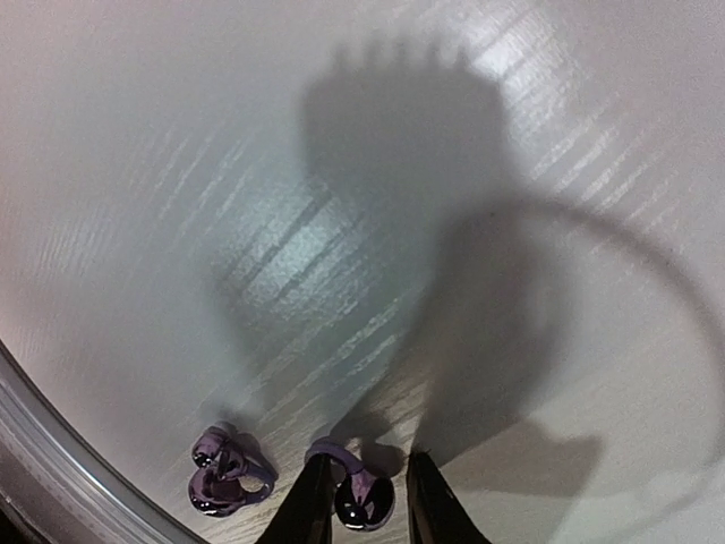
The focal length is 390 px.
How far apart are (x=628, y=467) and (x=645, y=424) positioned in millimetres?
17

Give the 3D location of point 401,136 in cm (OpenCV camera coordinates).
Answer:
(0.6, -2.3, 6.5)

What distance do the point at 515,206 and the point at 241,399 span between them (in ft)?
0.272

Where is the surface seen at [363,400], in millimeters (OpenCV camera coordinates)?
(0, 31, 88)

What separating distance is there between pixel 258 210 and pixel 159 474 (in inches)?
5.10

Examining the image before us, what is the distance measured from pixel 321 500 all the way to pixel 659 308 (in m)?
0.082

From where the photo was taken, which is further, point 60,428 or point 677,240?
point 60,428

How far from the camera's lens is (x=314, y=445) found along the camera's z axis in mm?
96

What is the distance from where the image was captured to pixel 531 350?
7.4 centimetres

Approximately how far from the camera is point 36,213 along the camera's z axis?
9.4cm

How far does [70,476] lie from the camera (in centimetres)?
17.6

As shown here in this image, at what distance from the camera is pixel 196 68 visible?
0.220 ft

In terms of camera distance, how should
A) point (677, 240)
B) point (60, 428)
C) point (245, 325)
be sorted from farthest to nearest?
1. point (60, 428)
2. point (245, 325)
3. point (677, 240)

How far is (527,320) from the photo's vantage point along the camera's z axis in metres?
0.072

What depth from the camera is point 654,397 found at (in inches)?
2.82

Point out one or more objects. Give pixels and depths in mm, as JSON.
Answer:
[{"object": "earbud", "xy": [363, 501], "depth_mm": 90}]

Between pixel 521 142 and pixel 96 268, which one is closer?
pixel 521 142

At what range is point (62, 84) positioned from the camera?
2.95 inches
